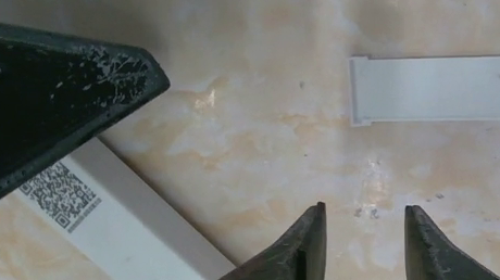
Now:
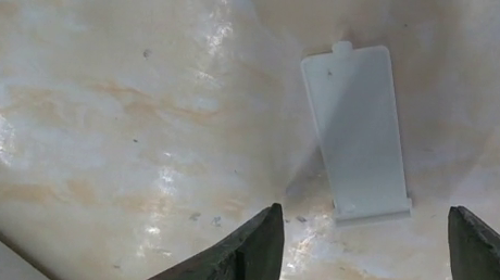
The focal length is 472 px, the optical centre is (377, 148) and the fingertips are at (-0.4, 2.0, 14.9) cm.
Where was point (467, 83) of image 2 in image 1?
out of view
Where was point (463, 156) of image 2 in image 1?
out of view
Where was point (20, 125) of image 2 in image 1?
[235, 163]
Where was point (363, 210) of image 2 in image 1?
[488, 175]
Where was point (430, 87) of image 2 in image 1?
out of view
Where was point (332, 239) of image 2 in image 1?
[470, 210]
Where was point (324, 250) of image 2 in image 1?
[467, 223]
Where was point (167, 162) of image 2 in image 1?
[329, 168]
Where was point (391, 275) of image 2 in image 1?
out of view
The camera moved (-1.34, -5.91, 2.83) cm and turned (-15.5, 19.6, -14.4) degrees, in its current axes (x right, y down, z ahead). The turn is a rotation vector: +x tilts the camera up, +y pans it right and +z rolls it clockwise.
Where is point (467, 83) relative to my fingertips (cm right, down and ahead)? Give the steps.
Same point in image 1: out of view, so can't triangulate
Depth ≈ 13.2 cm
Right of the camera = (x - centre x) * depth / focal length = (467 - 377) * 13.2 / 472 = 2.5 cm
Down from the camera = (y - centre y) * depth / focal length = (83 - 148) * 13.2 / 472 = -1.8 cm
Offset = (right, down, depth) - fingertips = (2.5, -1.8, 13.2) - (-0.4, 2.0, 14.9) = (2.9, -3.8, -1.7) cm
Between the fingers? no
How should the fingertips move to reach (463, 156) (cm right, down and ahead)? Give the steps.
Same point in image 1: out of view, so can't triangulate
Depth ≈ 14.8 cm
Right of the camera = (x - centre x) * depth / focal length = (463 - 377) * 14.8 / 472 = 2.7 cm
Down from the camera = (y - centre y) * depth / focal length = (156 - 148) * 14.8 / 472 = 0.3 cm
Offset = (right, down, depth) - fingertips = (2.7, 0.3, 14.8) - (-0.4, 2.0, 14.9) = (3.1, -1.7, -0.1) cm
Between the fingers? maybe
